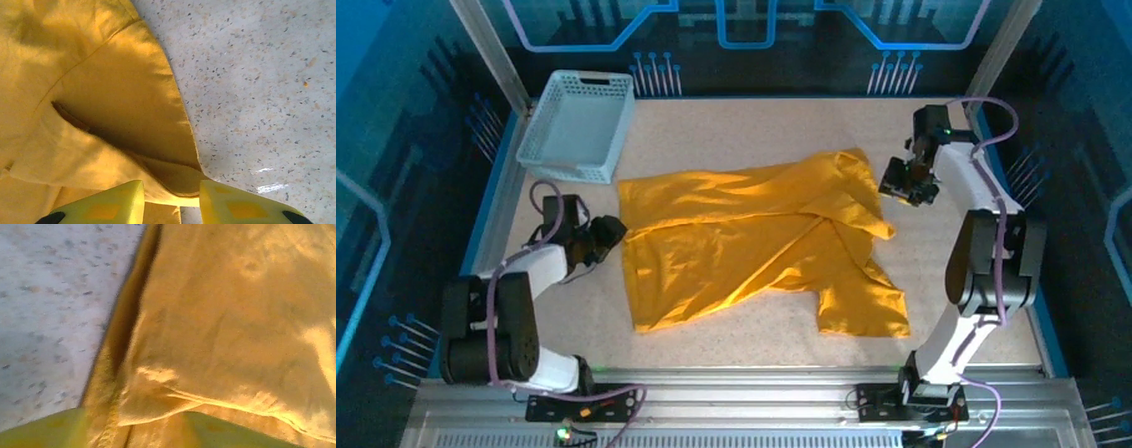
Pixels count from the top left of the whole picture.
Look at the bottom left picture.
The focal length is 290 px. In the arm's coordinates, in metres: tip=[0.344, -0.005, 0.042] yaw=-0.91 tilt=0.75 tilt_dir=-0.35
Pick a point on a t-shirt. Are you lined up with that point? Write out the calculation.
T-shirt: pixel (242, 290)
Spot straight below the gripper: (86, 397)
Gap right in the picture ~ 0.090 m
Gap up in the picture ~ 0.043 m
Picture right, in the arm's axes = (cos(yaw), sin(yaw)) = (cos(-0.91), sin(-0.91)) = (0.614, -0.790)
Picture up, in the arm's axes = (-sin(yaw), cos(yaw)) = (0.790, 0.614)
Move = gap right * picture right + gap up * picture up = 0.090 * (0.614, -0.790) + 0.043 * (0.790, 0.614) = (0.089, -0.045) m
Target = tip + move = (0.344, -0.005) + (0.089, -0.045) = (0.433, -0.050) m
Distance to move = sqrt(0.089**2 + (-0.045)**2) = 0.100 m
Lined up (within 0.02 m)? 0.100 >= 0.02, so no
